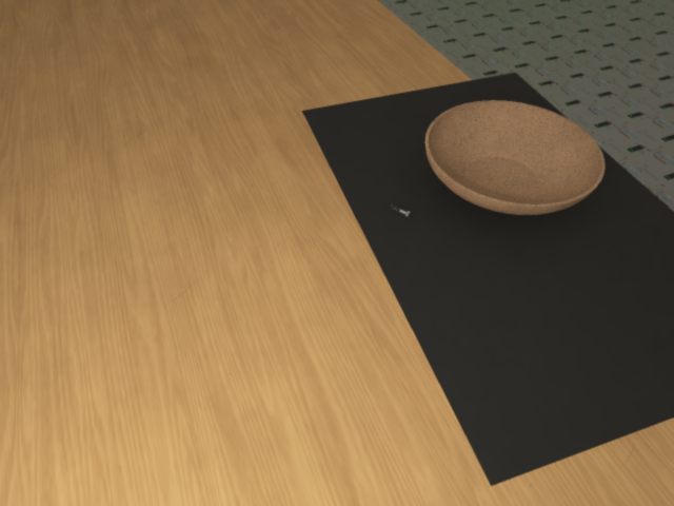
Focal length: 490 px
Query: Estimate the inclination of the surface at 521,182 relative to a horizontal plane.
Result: About 0°
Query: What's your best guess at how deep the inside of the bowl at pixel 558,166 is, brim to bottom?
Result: About 4.6 centimetres
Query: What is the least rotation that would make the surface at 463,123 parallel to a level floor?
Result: About 49°
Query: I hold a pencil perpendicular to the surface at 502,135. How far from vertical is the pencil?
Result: About 34°
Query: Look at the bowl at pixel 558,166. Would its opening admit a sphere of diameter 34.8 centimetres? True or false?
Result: False
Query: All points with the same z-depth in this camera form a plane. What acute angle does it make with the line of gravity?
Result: About 48°
